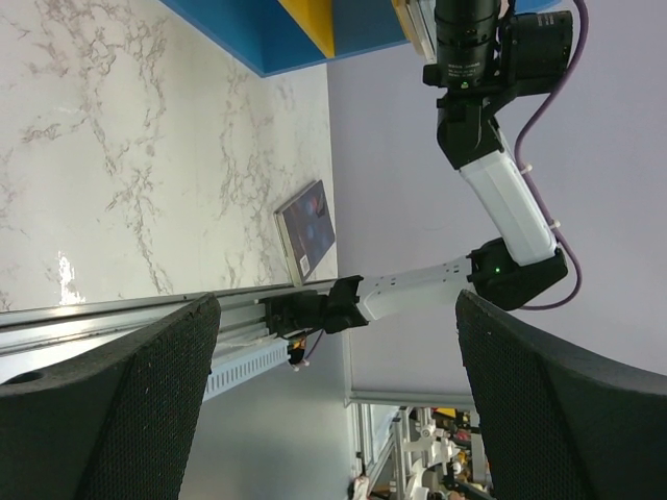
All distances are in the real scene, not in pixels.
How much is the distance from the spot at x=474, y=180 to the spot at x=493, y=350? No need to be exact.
16 inches
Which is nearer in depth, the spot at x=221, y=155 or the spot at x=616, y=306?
the spot at x=221, y=155
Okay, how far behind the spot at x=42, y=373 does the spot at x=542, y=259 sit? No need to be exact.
18 inches
